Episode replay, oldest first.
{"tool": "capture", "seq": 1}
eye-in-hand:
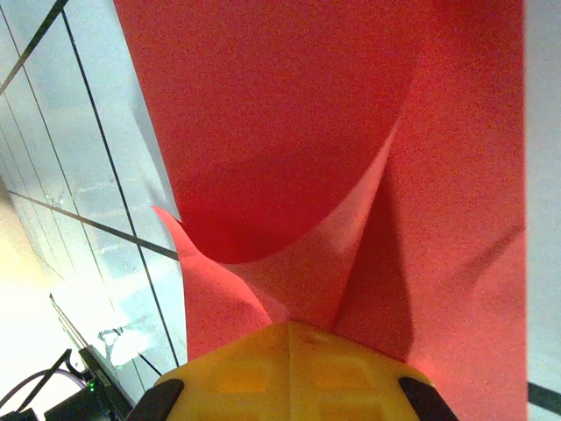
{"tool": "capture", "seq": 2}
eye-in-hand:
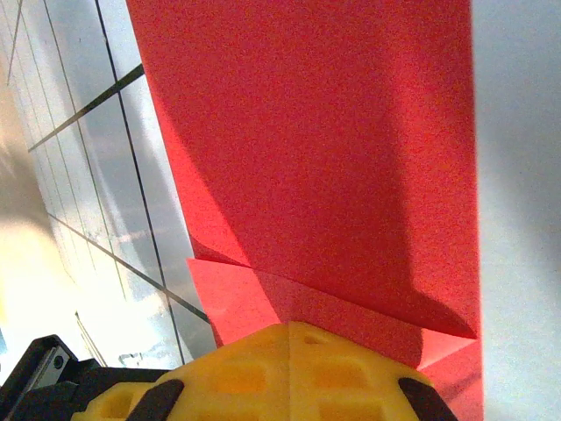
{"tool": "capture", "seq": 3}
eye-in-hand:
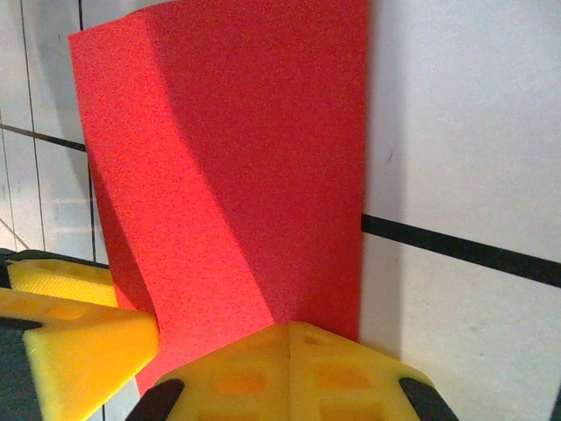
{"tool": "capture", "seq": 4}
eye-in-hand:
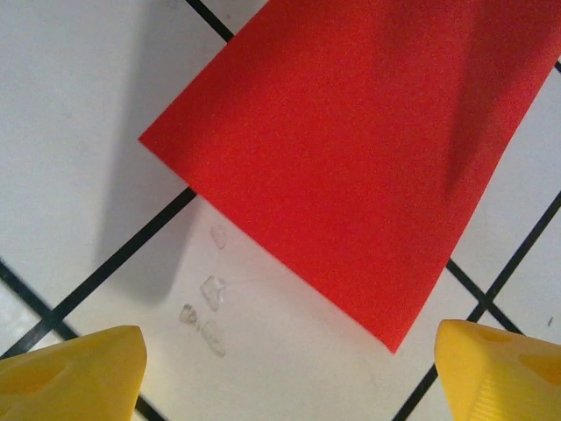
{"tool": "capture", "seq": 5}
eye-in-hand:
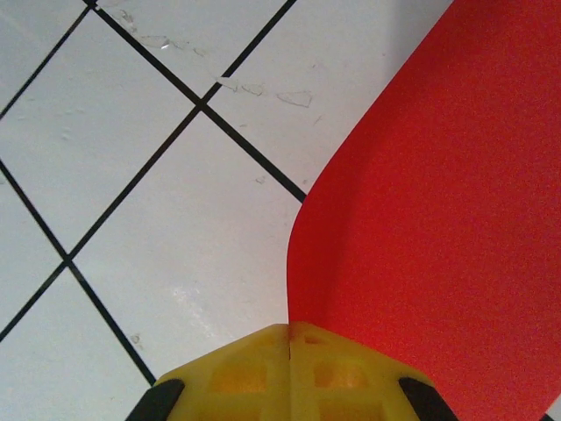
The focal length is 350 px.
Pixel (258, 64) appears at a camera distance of 15.6 centimeters.
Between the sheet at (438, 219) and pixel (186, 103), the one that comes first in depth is the sheet at (438, 219).
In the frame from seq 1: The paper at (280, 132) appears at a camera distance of 7.3 centimeters.
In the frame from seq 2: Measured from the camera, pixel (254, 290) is 10.2 centimeters away.
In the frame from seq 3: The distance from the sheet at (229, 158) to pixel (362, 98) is 4.1 centimeters.
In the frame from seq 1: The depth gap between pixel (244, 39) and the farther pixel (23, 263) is 53.1 centimeters.
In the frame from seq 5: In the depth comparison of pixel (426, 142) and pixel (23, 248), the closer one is pixel (426, 142).
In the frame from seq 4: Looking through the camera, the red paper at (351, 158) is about 11.8 centimeters away.
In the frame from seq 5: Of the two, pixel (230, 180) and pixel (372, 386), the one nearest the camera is pixel (372, 386).
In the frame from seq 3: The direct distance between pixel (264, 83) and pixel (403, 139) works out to 3.8 centimeters.
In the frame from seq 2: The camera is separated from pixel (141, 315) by 23.2 centimeters.
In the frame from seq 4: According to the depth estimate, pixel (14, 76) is 10.3 centimeters from the camera.
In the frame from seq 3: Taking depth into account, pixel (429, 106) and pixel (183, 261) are 8.8 centimeters apart.
